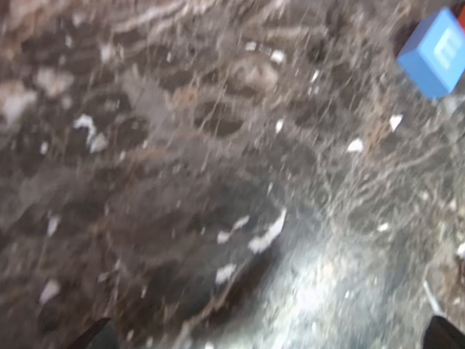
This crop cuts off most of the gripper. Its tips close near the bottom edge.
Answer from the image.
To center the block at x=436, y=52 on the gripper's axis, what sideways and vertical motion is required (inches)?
Right by 3.3 inches, up by 2.4 inches.
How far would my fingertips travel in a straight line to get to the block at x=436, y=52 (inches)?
About 5.6 inches.
